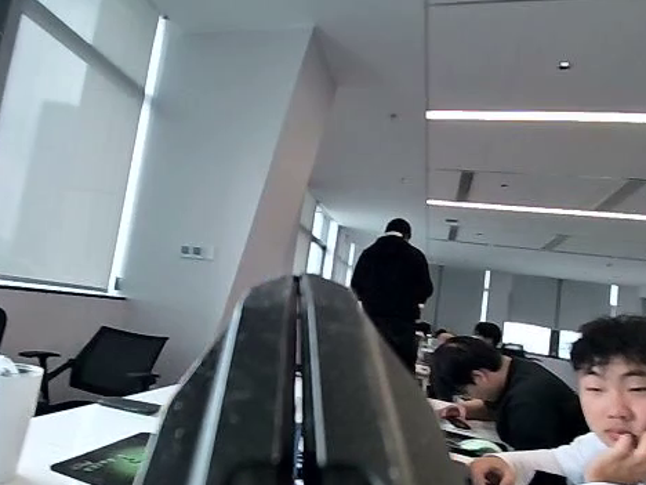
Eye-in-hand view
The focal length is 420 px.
Range to pixel column 333, row 306?
=> 7.6 cm
Depth estimate for pixel column 2, row 97, please.
=> 192.5 cm
Which object, pixel column 443, row 444 or pixel column 126, row 444, has more distance to the camera?
=> pixel column 126, row 444
Between pixel column 443, row 444 and pixel column 333, row 306, what's the distance?
=> 2.8 cm
What depth would a depth sensor at the camera report for pixel column 39, row 476?
=> 63.1 cm
Can you tell how far pixel column 7, row 451 is from the camera?
=> 59.5 cm
